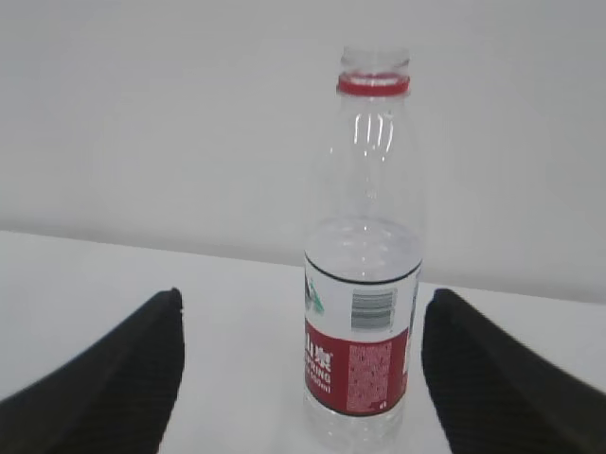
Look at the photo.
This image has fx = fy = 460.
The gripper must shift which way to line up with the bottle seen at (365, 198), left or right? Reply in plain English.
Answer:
Relative to the end effector, the bottle seen at (365, 198) falls on the right.
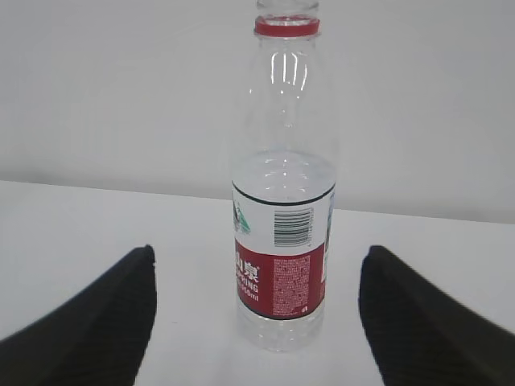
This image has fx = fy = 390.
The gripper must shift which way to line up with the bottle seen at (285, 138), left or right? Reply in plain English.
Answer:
Relative to the end effector, the bottle seen at (285, 138) falls on the right.
